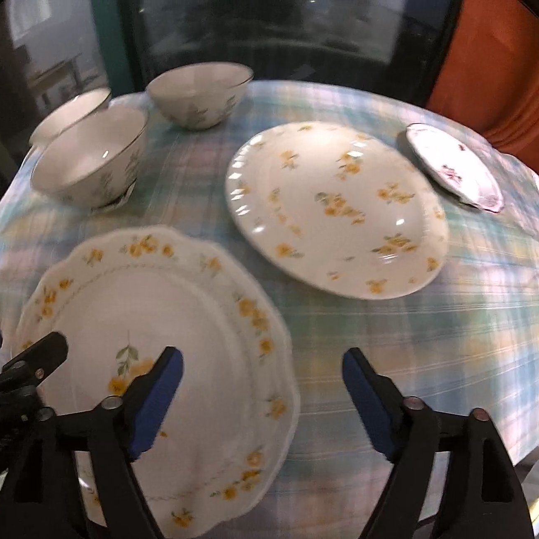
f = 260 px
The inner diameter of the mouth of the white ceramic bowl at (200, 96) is 113 mm.
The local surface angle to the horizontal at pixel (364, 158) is 37°.
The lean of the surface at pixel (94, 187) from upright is 17°.
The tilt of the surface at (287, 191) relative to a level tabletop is 18°.
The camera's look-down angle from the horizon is 63°.
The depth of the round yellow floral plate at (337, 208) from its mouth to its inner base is 28 mm.
